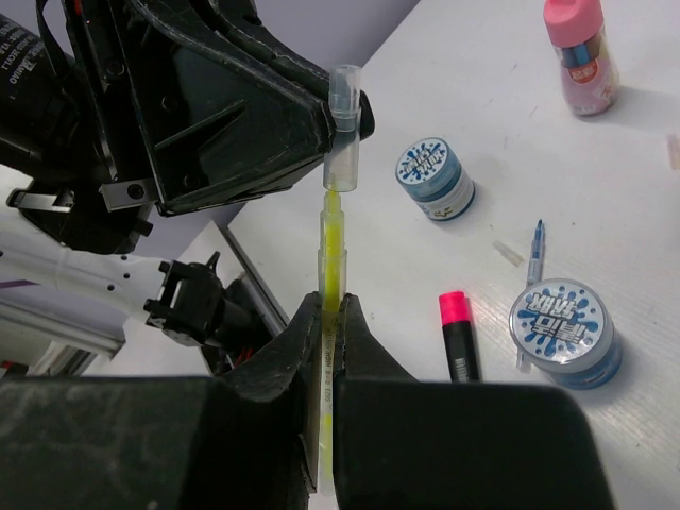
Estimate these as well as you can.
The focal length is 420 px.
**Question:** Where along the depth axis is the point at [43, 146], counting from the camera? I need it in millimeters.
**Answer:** 210 mm

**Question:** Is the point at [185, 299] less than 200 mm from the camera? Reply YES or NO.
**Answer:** NO

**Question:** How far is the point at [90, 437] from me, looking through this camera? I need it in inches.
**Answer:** 1.2 in

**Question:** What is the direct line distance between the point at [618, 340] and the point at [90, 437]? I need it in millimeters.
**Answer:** 354 mm

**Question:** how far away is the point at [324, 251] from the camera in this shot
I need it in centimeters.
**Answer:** 13.1 cm

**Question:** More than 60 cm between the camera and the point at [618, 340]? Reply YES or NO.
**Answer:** NO

